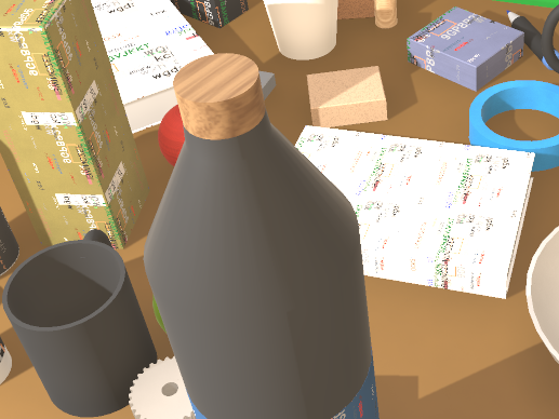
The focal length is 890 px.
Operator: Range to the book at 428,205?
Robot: 26.0 inches
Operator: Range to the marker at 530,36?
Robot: 32.6 inches
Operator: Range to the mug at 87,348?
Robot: 21.7 inches
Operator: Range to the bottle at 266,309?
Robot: 12.9 inches
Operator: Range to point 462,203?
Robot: 25.8 inches
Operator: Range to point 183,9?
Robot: 38.0 inches
